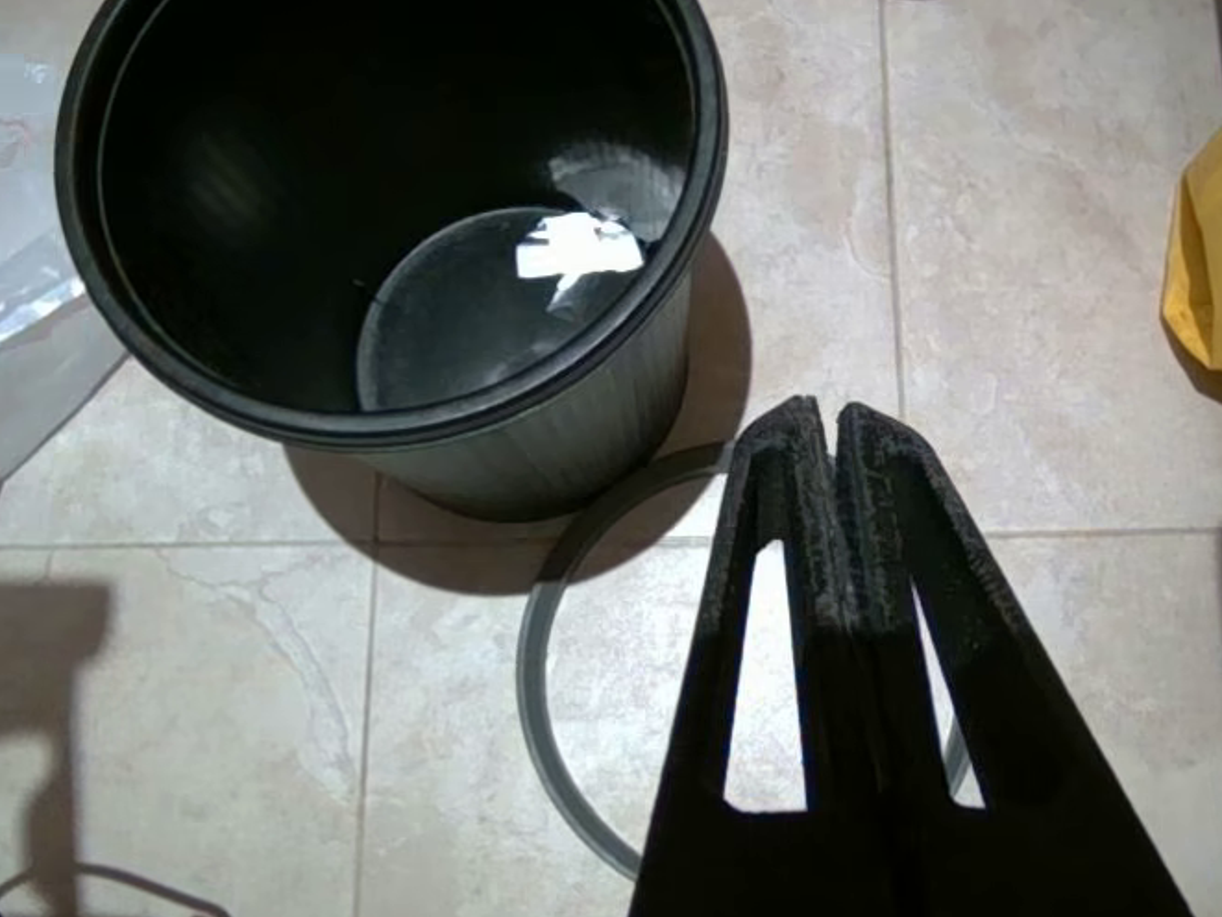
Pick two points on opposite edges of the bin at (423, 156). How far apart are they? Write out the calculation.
Actual span ≈ 26.0 cm
Edge pixels: (89, 28), (696, 261)
Apparent span = √((696 − 89)² + (261 − 28)²) = 650 px
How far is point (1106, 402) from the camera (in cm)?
69.0
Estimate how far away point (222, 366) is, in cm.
49.2
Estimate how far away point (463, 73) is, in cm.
59.5
